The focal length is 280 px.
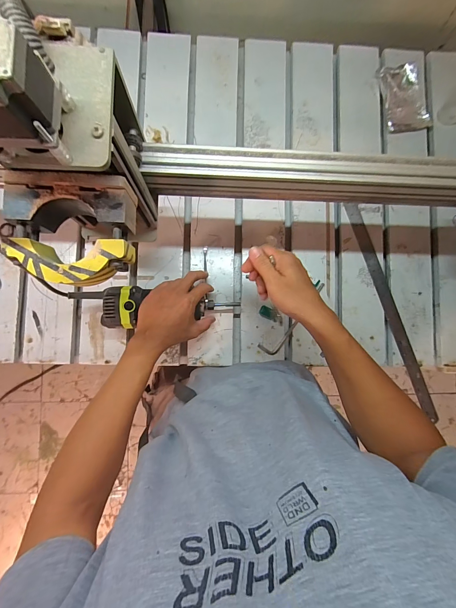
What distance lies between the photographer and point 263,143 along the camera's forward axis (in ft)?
1.92

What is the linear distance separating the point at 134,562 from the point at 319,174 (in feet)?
1.43

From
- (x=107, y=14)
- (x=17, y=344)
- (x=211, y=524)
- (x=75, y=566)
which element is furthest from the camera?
(x=107, y=14)

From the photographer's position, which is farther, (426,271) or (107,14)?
(107,14)

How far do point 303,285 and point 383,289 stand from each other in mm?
301

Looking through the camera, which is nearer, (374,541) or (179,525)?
(374,541)

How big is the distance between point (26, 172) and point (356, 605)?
0.40 m

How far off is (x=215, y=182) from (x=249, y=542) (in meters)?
0.40

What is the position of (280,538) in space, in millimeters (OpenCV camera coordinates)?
(35, 155, 185)

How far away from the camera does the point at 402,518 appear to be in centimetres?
17.7

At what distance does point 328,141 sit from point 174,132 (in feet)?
1.05

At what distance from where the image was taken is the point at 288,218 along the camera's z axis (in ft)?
1.96

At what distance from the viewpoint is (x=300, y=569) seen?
16.2 centimetres

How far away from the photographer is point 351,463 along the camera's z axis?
8.70 inches

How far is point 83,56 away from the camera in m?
0.24

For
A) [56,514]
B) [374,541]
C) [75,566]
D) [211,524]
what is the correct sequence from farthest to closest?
1. [56,514]
2. [75,566]
3. [211,524]
4. [374,541]

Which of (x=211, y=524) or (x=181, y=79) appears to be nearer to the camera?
(x=211, y=524)

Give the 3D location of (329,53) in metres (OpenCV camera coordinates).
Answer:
(0.219, -0.544, 0.607)

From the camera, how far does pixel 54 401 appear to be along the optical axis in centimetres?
128.4

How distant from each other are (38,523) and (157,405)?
1.067ft

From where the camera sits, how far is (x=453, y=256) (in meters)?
0.58

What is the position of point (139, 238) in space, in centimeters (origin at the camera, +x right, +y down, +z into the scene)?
(-13.8, -10.3, 43.5)

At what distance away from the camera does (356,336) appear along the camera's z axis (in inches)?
22.57
